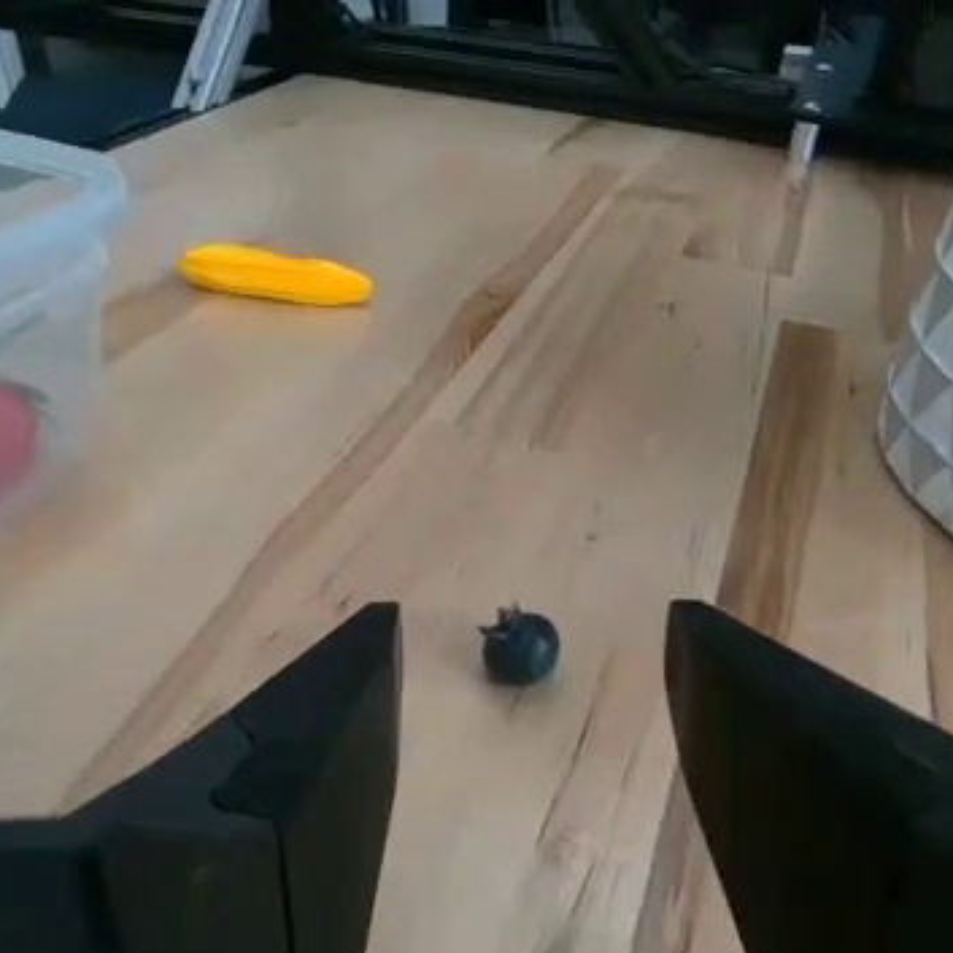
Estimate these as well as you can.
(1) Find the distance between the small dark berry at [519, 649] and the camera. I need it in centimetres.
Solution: The depth is 16.7 centimetres.
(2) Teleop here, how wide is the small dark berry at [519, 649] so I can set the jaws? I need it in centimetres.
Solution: Somewhere near 1.4 centimetres.
